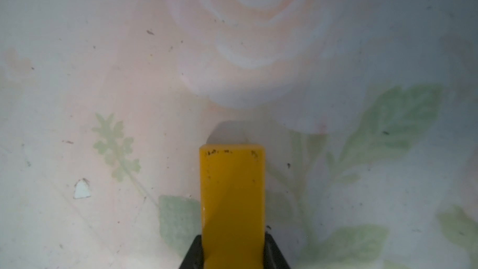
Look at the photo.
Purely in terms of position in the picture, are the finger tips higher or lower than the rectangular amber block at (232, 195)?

lower

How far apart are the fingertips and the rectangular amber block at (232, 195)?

approx. 33 mm

